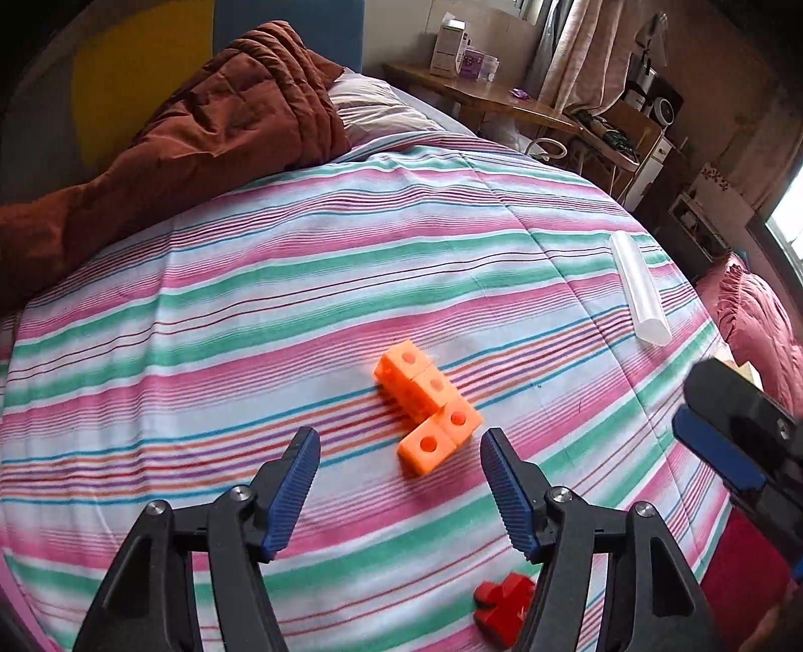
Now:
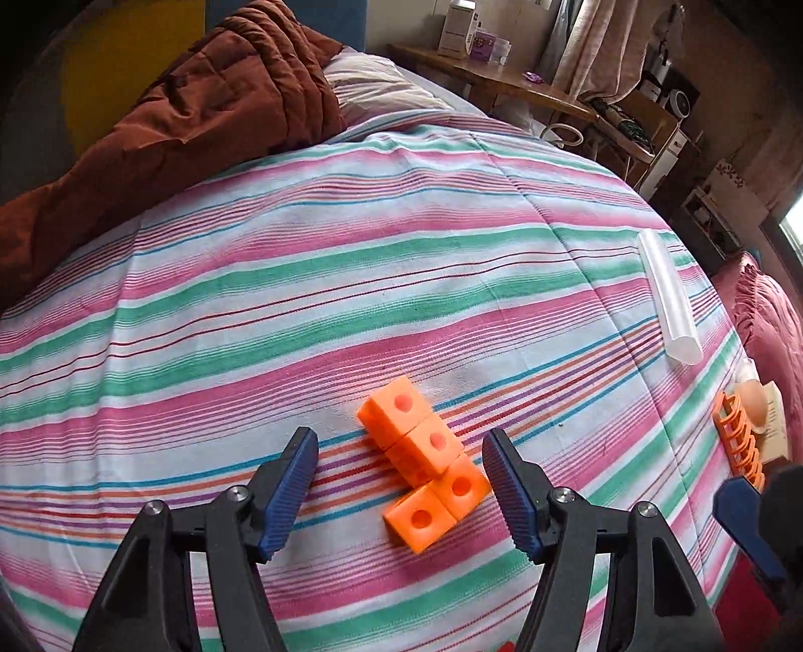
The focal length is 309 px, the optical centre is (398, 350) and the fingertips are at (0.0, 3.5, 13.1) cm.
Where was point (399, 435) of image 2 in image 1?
[407, 380]
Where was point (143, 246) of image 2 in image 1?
[179, 244]
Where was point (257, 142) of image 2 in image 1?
[276, 159]
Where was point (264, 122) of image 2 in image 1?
[282, 141]
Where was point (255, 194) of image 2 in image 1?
[279, 205]
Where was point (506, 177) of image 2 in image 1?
[490, 191]
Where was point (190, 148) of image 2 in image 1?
[218, 162]
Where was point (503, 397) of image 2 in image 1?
[490, 362]
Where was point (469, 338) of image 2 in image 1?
[460, 317]
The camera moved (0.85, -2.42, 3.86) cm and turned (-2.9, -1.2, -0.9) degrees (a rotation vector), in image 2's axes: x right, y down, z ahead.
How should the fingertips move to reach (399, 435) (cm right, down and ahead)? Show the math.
Match in image 1: (407, 380)
Lens distortion: small
With the camera's turn undone = (407, 380) rotated by (2.9, 1.2, 0.9) degrees = (413, 364)
Disparity in y = 364 - 435 = -71 px
Pixels from centre = 364 - 350 = 14 px
Depth = (focal length * move down - pixels from centre * move ahead) / disparity = (309 * (-2.42) - 14 * 3.86) / (-71) = (-747.78 - 54.04) / (-71) = -801.82 / (-71) = 11.3 cm
Right of the camera = (x - centre x) * depth / focal length = (399 - 398) * 11.3 / 309 = 0.0 cm
Down from the camera = (y - centre y) * depth / focal length = (435 - 350) * 11.3 / 309 = 3.1 cm
From the fingertips = (right, down, depth) - fingertips = (0.0, 3.1, 11.3) - (0.0, 3.5, 13.1) = (0.0, -0.4, -1.8) cm
Would closing now pinch that exact spot? yes
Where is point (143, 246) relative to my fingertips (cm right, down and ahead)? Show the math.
Match in image 1: (179, 244)
Lens distortion: too large to triangulate
Depth by eye ≈ 15.3 cm
Right of the camera ≈ -18.1 cm
Down from the camera ≈ -7.4 cm
From the fingertips = (right, down, depth) - fingertips = (-18.1, -7.4, 15.3) - (0.0, 3.5, 13.1) = (-18.1, -10.9, 2.2) cm
Would closing now pinch that exact spot? no
